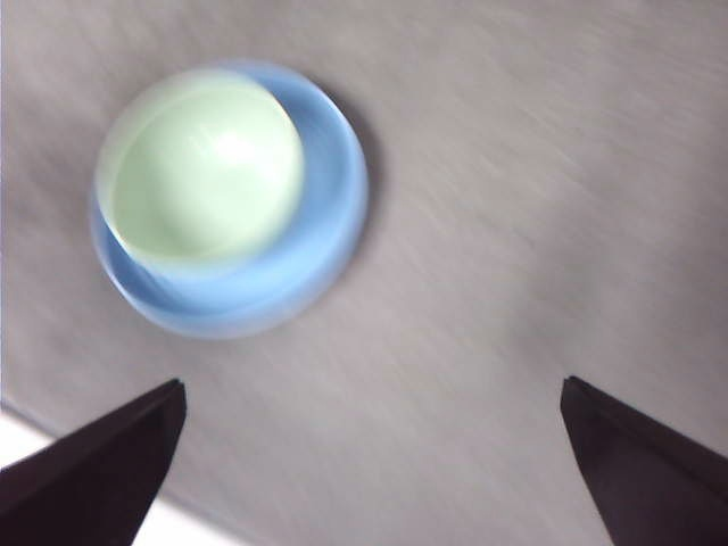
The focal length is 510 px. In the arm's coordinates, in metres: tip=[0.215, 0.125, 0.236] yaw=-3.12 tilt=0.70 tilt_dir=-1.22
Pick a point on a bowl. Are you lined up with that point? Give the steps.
Bowl: at (203, 166)
Where the gripper would land if lowered straight down: (460, 413)
Gap right in the picture ≈ -0.186 m
Gap up in the picture ≈ 0.180 m
Picture right, in the arm's axes = (cos(yaw), sin(yaw)) = (cos(-3.12), sin(-3.12)) = (-1.000, -0.022)
Picture up, in the arm's axes = (-sin(yaw), cos(yaw)) = (0.022, -1.000)
Move = gap right × picture right + gap up × picture up = -0.186 × (-1.000, -0.022) + 0.180 × (0.022, -1.000) = (0.190, -0.176) m
New position = tip + move = (0.215, 0.125) + (0.190, -0.176) = (0.405, -0.051) m
Length of the move = √(0.190² + (-0.176)²) = 0.259 m
Lined up (within 0.02 m)? 0.259 ≥ 0.02, so no
